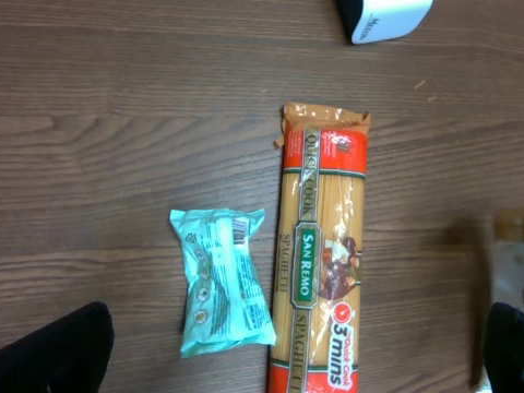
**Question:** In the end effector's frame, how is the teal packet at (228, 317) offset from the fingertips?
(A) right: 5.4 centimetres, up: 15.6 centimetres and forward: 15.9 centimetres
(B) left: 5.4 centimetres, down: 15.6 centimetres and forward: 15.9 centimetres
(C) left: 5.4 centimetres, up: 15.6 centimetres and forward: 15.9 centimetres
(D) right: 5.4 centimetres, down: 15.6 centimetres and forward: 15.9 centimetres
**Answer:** B

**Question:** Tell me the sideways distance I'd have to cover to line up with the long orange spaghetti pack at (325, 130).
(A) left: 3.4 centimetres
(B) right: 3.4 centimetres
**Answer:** B

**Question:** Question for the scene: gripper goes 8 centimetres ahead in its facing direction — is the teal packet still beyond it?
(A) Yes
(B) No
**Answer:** A

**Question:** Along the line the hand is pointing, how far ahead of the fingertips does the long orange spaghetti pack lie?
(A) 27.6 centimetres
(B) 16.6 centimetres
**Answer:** A

